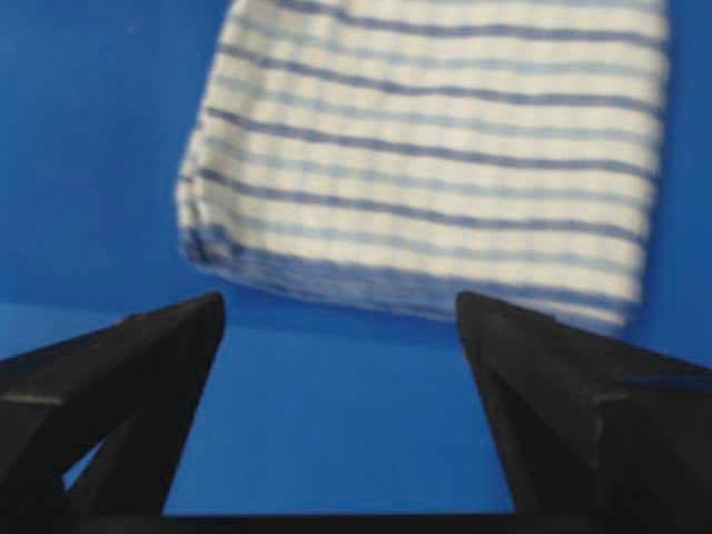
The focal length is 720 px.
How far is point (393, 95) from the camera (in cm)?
29.7
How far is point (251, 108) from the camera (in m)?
0.291
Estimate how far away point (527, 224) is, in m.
0.279
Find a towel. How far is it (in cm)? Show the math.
Pixel: (394, 156)
Endpoints: (194, 130), (657, 168)
Size in pixels = sqrt((657 - 194)^2 + (168 - 130)^2) = 465 px
Physical size: about 18.3 cm
Distance from the camera = focal length * physical size / size in pixels = 720 * 18.3 / 465 = 28.3 cm
